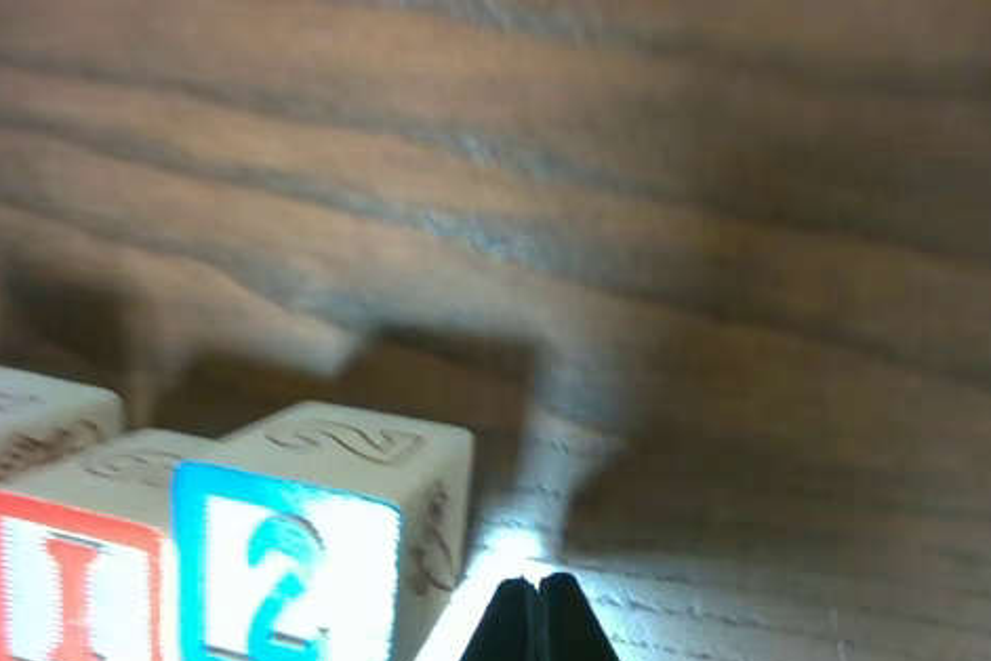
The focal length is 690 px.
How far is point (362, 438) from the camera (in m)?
0.096
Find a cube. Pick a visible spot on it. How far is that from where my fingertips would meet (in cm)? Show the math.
Where the fingertips would meet: pixel (526, 626), depth ≈ 9.5 cm
Cube: pixel (320, 506), depth ≈ 7.9 cm
Forward = object depth - fingertip depth = 7.9 - 9.5 = -1.6 cm
Right of the fingertips ≈ -2.4 cm
Down from the fingertips ≈ -2.0 cm
Straight-line distance = √(forward² + right² + down²) = √((-1.6)² + (-2.4)² + (-2.0)²) = 3.5 cm
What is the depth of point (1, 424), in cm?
9.9
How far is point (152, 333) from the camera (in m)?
0.116
